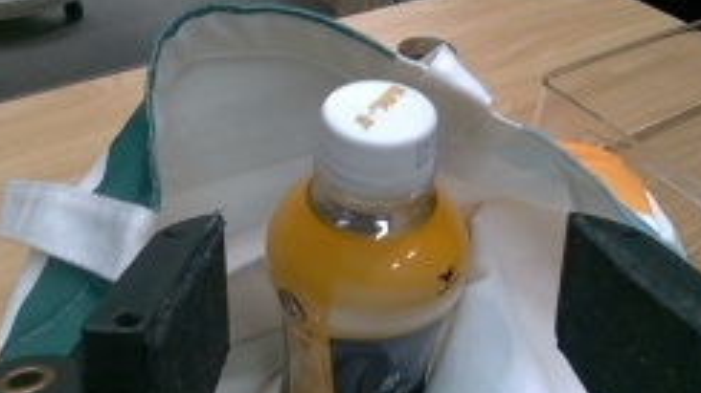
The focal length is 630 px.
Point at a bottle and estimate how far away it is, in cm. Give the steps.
Location: (366, 230)
Edges: (277, 289), (461, 289)
Size in the image = 461 - 277 = 184 px
Physical size ~ 5.1 cm
Distance = focal length * physical size / size in the image = 630 * 5.1 / 184 = 17.5 cm
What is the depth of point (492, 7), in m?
0.588
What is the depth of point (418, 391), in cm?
21.9
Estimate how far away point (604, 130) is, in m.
0.314
